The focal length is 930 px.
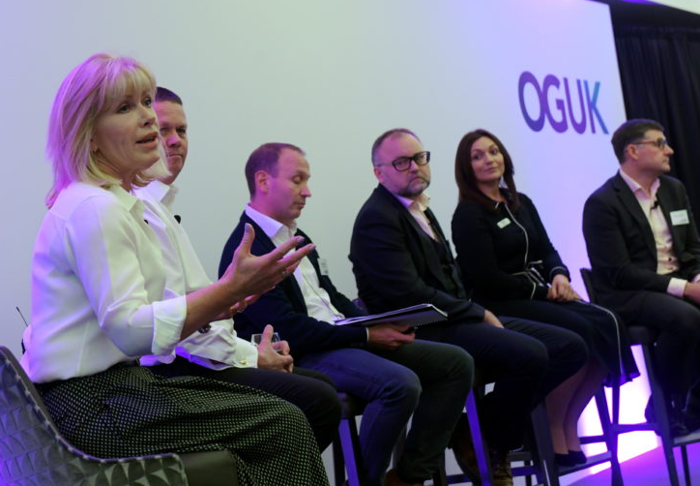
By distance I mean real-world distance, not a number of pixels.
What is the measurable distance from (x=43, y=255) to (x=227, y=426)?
1.56ft

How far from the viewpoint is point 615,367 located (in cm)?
383

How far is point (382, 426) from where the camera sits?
2.78 meters

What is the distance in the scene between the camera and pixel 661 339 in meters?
4.04

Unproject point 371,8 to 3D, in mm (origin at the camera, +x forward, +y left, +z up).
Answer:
(4368, -102, 1099)

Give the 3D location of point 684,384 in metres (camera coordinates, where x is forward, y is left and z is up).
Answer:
(4.02, -1.45, -0.62)

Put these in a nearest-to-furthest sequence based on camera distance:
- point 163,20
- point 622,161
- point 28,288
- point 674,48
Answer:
1. point 28,288
2. point 163,20
3. point 622,161
4. point 674,48

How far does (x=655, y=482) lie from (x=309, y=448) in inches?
123

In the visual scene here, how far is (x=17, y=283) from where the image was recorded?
285 cm

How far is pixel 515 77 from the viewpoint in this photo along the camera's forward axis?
5228mm

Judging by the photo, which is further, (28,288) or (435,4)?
(435,4)

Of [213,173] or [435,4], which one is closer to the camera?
[213,173]

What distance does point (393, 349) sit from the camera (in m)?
3.05

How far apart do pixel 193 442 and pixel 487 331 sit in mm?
1789

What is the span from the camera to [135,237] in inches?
69.9

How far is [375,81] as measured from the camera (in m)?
4.31

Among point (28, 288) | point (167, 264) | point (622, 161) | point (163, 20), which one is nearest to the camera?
point (167, 264)

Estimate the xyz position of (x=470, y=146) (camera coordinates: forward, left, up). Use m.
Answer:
(4.11, -0.53, 0.43)

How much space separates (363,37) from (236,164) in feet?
3.51

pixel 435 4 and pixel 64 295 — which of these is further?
pixel 435 4

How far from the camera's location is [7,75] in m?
2.94

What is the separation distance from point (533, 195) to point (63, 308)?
12.4 feet

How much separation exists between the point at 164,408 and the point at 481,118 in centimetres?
346
